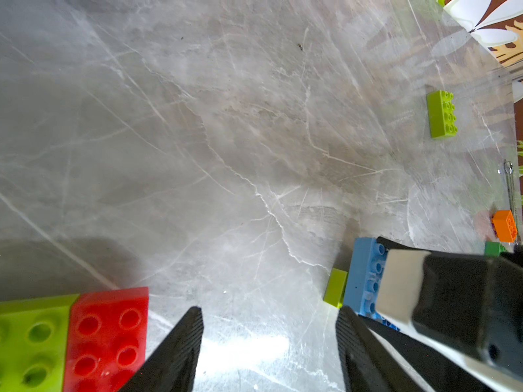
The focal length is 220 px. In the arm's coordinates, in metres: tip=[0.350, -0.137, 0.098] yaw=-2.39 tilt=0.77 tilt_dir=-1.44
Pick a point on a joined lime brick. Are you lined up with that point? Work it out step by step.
Joined lime brick: at (13, 345)
Going straight down, the gripper lands at: (215, 279)
Offset right in the image ≈ -0.092 m
Offset up in the image ≈ -0.007 m
Image right, in the arm's axes = (cos(yaw), sin(yaw)) = (cos(-2.39), sin(-2.39)) = (-0.731, -0.683)
Image up, in the arm's axes = (-sin(yaw), cos(yaw)) = (0.683, -0.731)
Move = offset right × image right + offset up × image up = -0.092 × (-0.731, -0.683) + (-0.007) × (0.683, -0.731) = (0.062, 0.068) m
New position = tip + move = (0.350, -0.137) + (0.062, 0.068) = (0.412, -0.069) m
Length of the move = √(0.062² + 0.068²) = 0.092 m
Lined up (within 0.02 m)? 0.092 ≥ 0.02, so no
